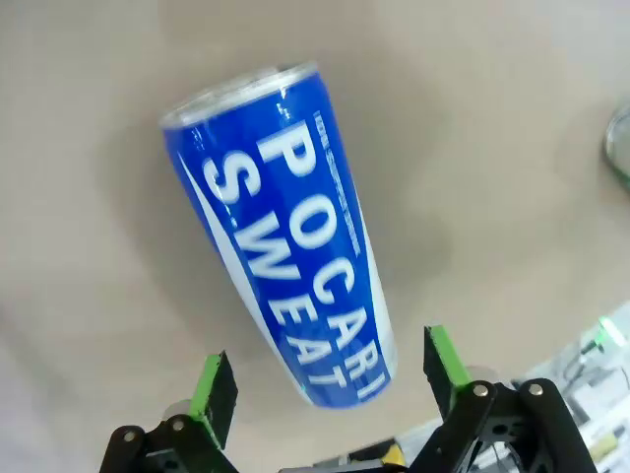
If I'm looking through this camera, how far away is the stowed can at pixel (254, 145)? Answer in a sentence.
The estimated depth of the stowed can at pixel (254, 145) from the camera is 3.3 inches.

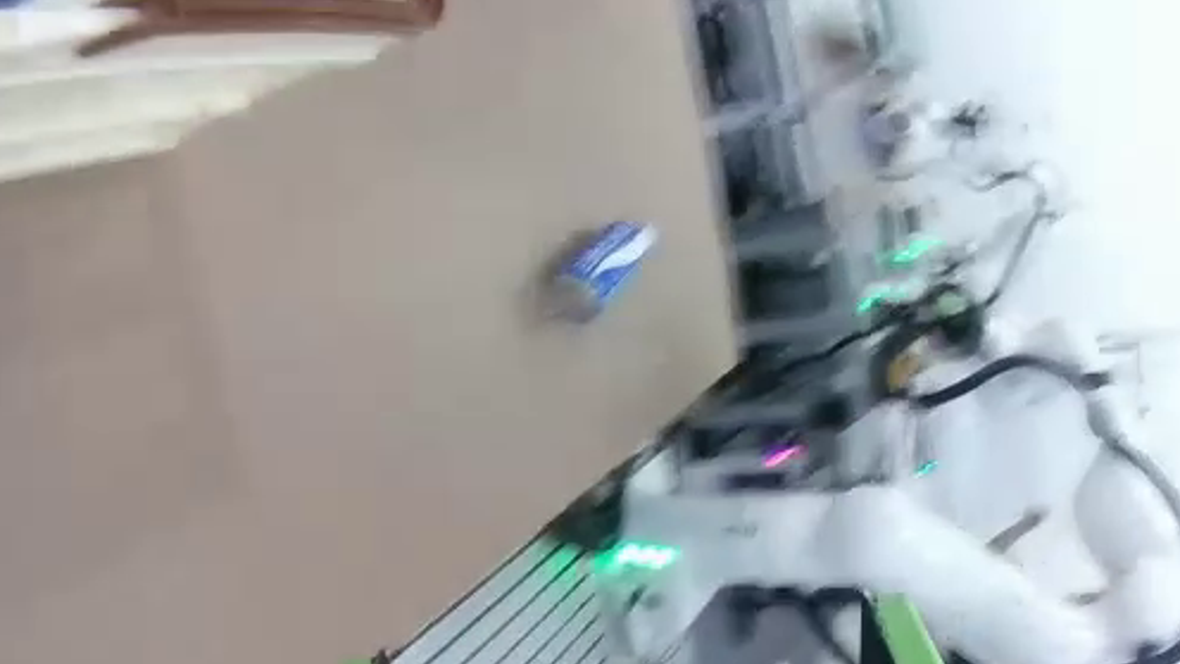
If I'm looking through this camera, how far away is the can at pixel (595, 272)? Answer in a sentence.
The estimated depth of the can at pixel (595, 272) from the camera is 29.3 inches.

